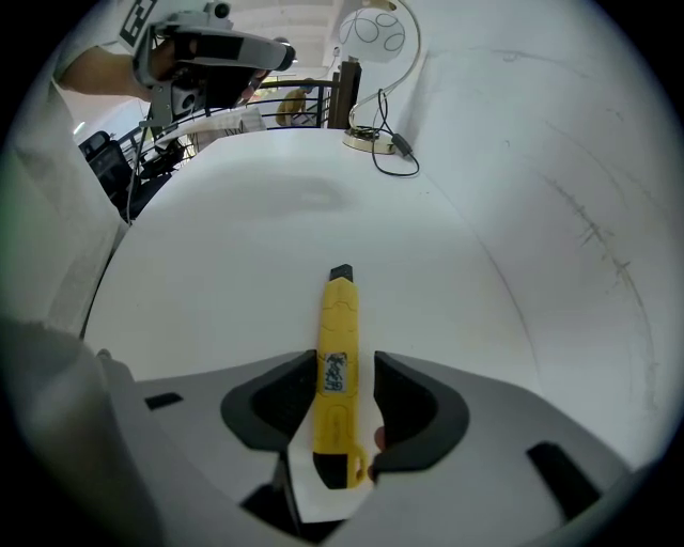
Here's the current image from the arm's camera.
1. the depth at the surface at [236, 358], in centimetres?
10.5 centimetres
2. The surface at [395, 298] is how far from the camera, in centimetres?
15.0 centimetres
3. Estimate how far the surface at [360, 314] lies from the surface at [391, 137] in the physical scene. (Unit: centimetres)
49.0 centimetres
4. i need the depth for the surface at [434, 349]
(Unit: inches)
5.0 inches
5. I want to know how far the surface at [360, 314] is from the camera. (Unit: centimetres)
13.8 centimetres
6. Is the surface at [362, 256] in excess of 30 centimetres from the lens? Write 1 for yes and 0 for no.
0
